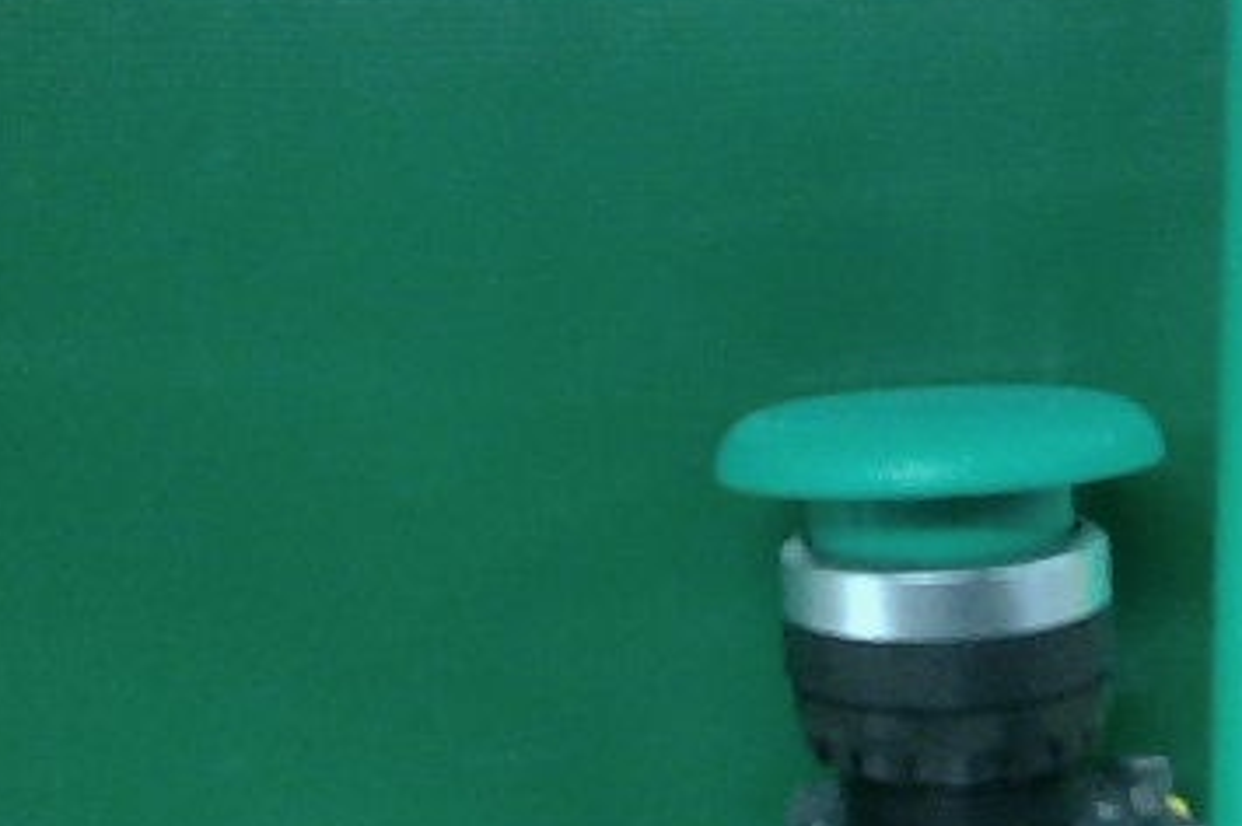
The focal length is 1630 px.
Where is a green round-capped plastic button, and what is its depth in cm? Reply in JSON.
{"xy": [914, 477], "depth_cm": 13.6}
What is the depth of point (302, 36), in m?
0.157
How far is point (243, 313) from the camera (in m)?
0.160
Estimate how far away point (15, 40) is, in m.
0.155
